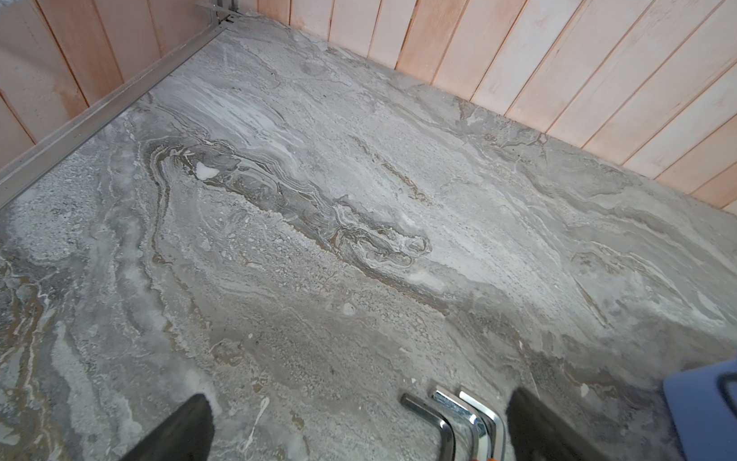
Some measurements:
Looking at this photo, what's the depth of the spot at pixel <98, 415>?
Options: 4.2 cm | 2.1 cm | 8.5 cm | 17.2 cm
17.2 cm
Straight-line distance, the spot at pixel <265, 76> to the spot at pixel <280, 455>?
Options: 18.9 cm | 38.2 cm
38.2 cm
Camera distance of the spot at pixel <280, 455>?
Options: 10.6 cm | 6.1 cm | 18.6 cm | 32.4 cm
18.6 cm
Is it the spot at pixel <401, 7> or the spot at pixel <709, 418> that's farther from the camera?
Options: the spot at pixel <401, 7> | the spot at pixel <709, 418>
the spot at pixel <401, 7>
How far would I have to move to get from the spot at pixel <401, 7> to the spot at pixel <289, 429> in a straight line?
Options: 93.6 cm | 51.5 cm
51.5 cm
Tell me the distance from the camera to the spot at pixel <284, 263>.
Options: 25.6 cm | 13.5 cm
25.6 cm
